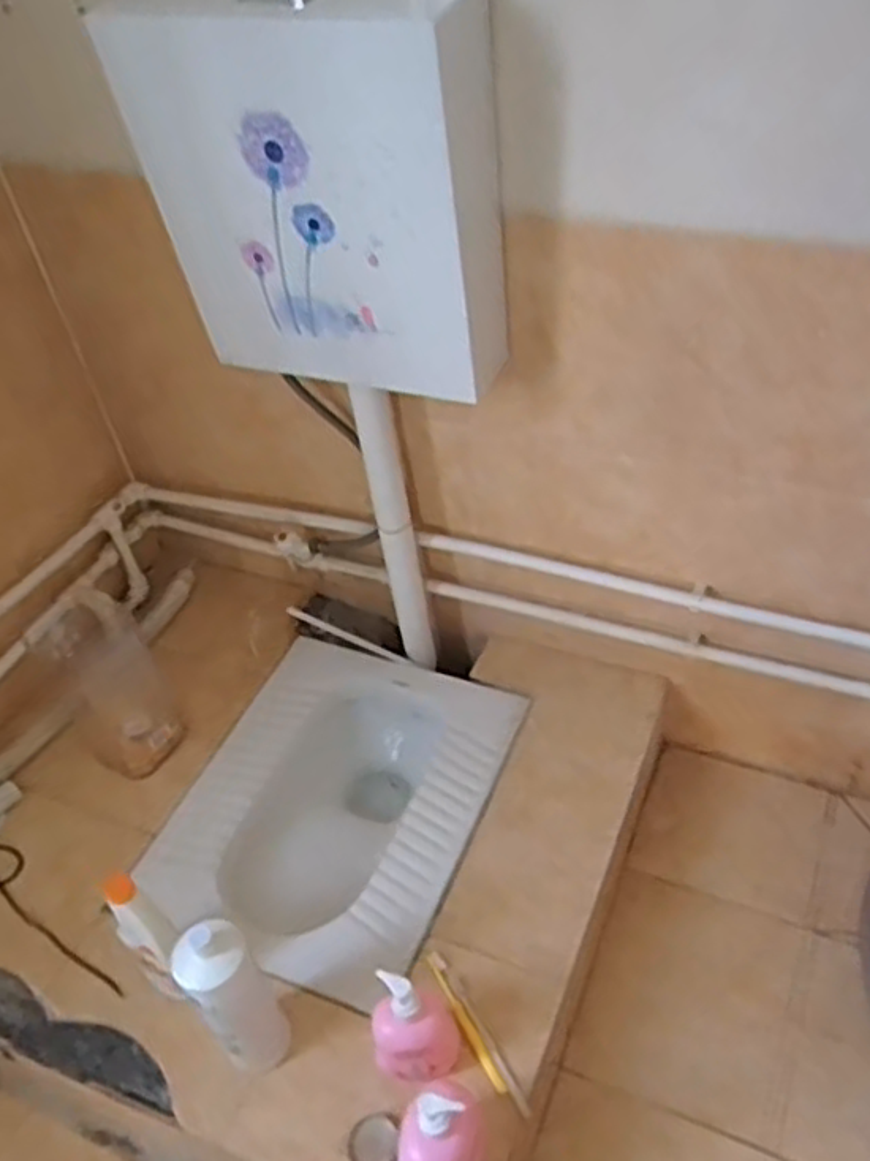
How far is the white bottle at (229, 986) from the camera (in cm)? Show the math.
Opposite edges: (189, 927), (273, 1068)
True span parallel to the image plane ~ 17.5 cm
Apparent span = sqrt((273 - 189)**2 + (1068 - 927)**2) = 164 px
Focal length ~ 940 px
Depth = focal length * true span / apparent span = 940 * 17.5 / 164 = 100.3 cm
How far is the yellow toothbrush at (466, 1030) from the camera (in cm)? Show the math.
Opposite edges: (431, 952), (503, 1095)
True span parallel to the image plane ~ 18.6 cm
Apparent span = sqrt((503 - 431)**2 + (1095 - 952)**2) = 160 px
Depth = focal length * true span / apparent span = 940 * 18.6 / 160 = 109.3 cm
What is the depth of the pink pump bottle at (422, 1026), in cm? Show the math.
Opposite edges: (404, 976), (404, 1082)
True span parallel to the image plane ~ 11.4 cm
Apparent span = 1082 - 976 = 106 px
Depth = focal length * true span / apparent span = 940 * 11.4 / 106 = 101.1 cm
